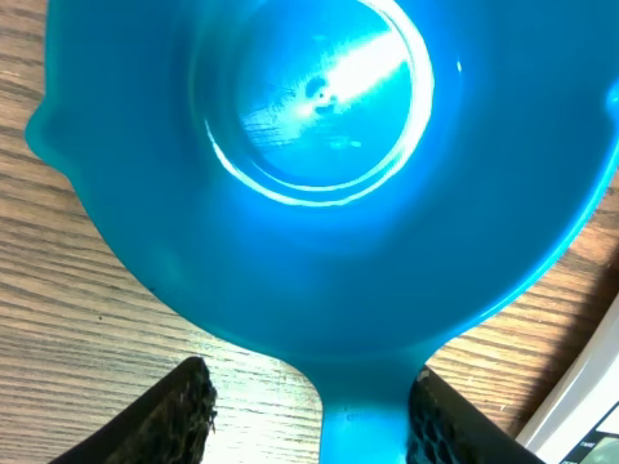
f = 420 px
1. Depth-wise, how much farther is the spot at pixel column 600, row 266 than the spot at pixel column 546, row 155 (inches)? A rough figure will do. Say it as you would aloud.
Two inches.
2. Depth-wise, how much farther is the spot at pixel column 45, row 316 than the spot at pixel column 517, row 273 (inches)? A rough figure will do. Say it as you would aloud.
Two inches.
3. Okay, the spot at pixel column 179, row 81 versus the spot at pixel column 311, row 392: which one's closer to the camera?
The spot at pixel column 179, row 81.
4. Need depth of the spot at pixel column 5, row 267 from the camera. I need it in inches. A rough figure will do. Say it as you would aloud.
Four inches.
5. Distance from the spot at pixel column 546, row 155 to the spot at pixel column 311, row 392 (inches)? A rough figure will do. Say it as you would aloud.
Four inches.
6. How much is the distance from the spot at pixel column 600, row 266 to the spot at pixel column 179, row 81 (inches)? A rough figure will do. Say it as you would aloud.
Five inches.
